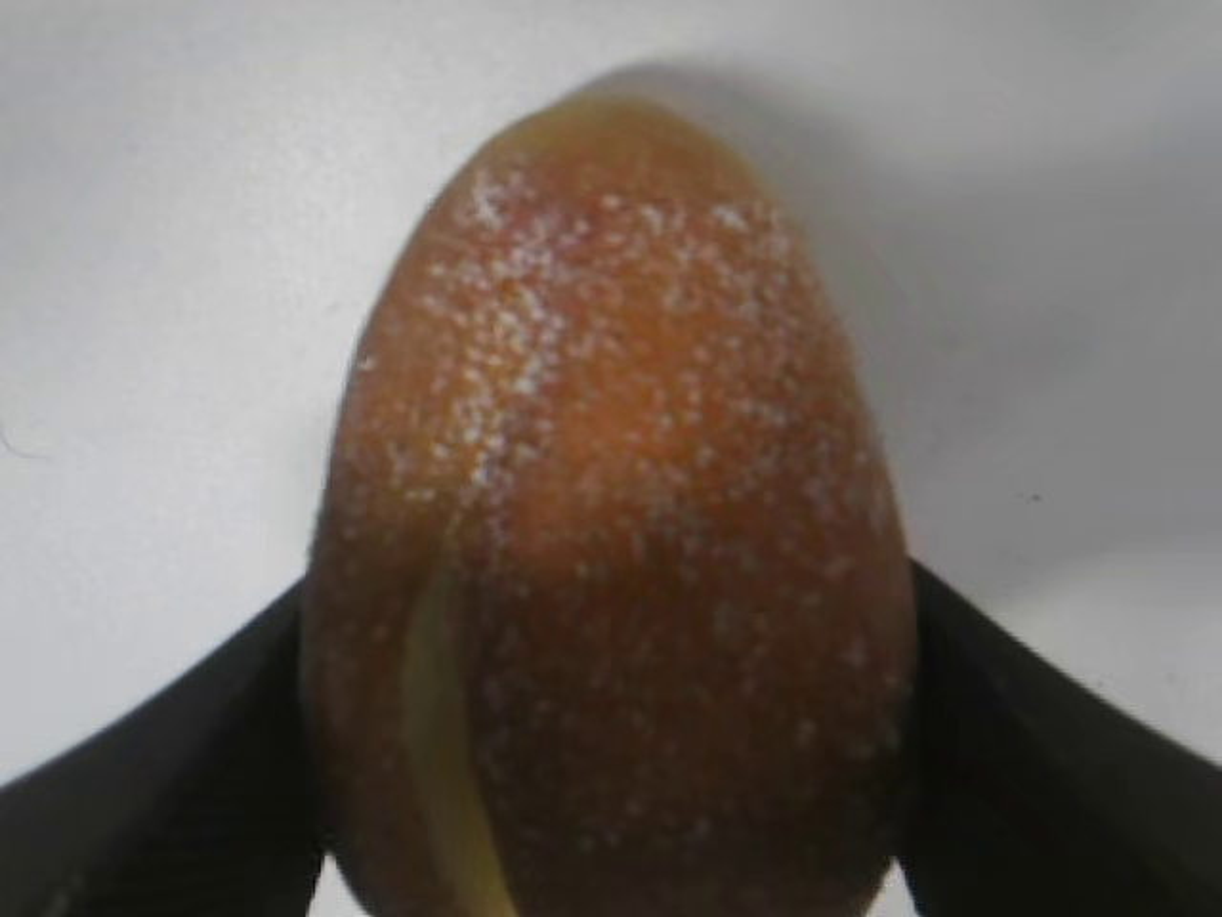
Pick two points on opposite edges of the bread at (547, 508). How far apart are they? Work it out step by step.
Physical size: about 5.6 cm
Edge pixels: (321, 508), (896, 508)
Size in the image = 896 - 321 = 575 px
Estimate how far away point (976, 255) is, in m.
0.127
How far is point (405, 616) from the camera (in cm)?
8.4
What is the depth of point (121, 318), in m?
0.134
